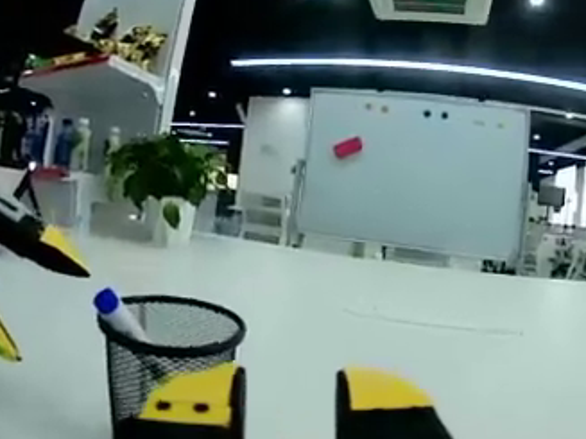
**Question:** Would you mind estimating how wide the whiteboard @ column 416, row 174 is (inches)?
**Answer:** 23.4 in

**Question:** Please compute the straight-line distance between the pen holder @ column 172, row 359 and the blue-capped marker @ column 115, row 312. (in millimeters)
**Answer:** 39 mm

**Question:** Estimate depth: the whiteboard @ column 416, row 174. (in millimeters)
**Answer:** 1380 mm

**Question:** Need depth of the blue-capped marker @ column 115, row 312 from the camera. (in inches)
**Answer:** 6.8 in

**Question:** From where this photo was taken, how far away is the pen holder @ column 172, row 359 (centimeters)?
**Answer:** 16.2 cm

